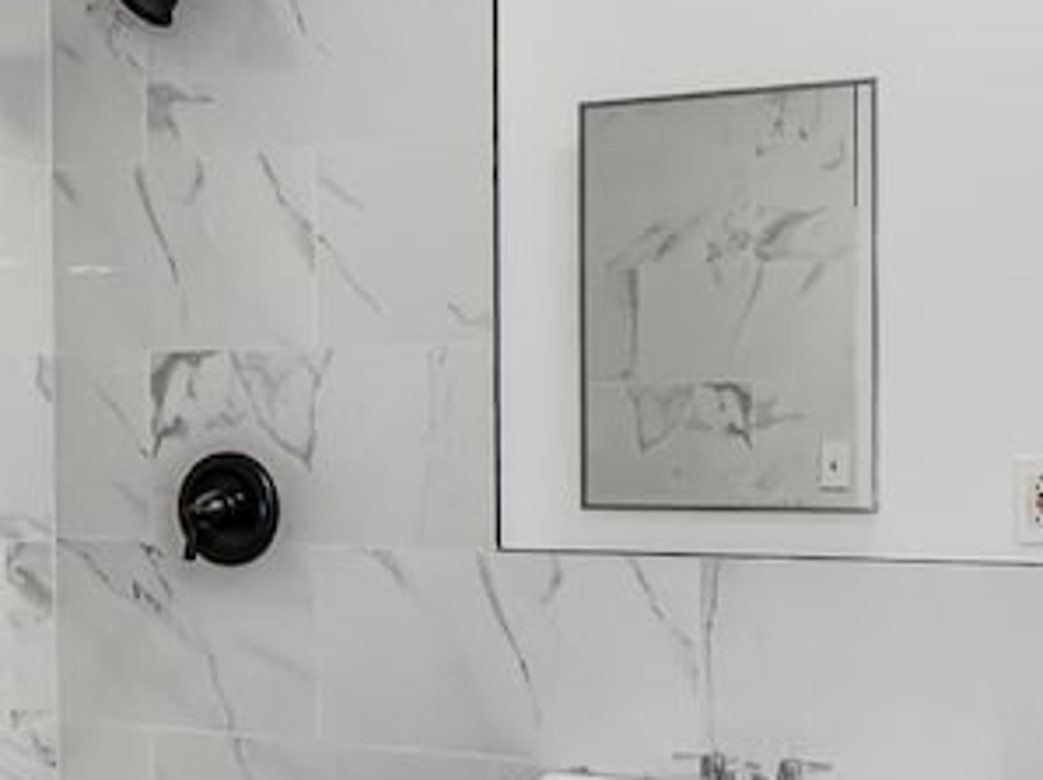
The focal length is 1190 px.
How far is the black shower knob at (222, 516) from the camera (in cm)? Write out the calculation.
Edges: (228, 451), (228, 568)
Physical span: about 17.2 cm
Span in pixels = 568 - 451 = 117 px
Depth = focal length * physical span / span in pixels = 1190 * 17.2 / 117 = 174.9 cm
